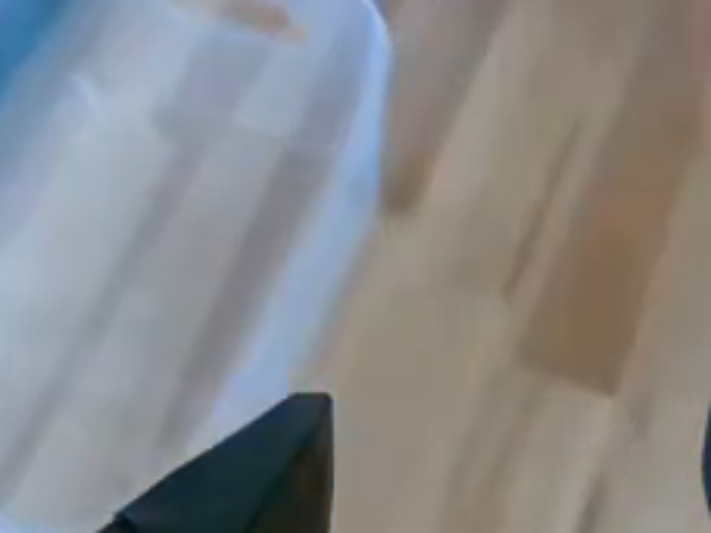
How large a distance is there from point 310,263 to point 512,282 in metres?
0.073

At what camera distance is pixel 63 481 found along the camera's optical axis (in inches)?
13.19

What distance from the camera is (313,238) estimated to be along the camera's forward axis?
373 mm

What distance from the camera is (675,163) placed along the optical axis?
374 mm

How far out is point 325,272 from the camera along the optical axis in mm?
365

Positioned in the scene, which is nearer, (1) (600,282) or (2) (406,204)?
(1) (600,282)

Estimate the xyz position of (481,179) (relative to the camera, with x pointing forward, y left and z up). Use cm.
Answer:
(38.0, -4.8, 3.3)

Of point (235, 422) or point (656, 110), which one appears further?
point (656, 110)

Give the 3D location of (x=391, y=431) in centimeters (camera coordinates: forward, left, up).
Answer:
(33.3, -1.2, -5.4)

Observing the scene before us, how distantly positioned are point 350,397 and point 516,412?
0.182ft

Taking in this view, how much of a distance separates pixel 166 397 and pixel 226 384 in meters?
0.020

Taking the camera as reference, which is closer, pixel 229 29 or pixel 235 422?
pixel 235 422

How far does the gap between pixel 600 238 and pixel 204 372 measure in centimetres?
14.8

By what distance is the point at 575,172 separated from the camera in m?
0.377

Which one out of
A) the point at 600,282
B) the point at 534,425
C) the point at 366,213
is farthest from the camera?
the point at 366,213

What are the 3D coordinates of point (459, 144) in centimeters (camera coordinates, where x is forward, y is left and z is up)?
(38.9, -4.1, 4.7)

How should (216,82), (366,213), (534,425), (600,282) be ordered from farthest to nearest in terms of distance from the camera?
(216,82), (366,213), (600,282), (534,425)

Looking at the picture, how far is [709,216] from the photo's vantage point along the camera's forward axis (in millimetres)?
361

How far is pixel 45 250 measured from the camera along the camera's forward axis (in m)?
0.382

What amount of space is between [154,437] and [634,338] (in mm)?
165

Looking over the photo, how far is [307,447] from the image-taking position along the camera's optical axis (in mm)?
91

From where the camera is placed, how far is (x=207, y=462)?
8.7 centimetres

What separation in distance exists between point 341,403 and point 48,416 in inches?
3.88
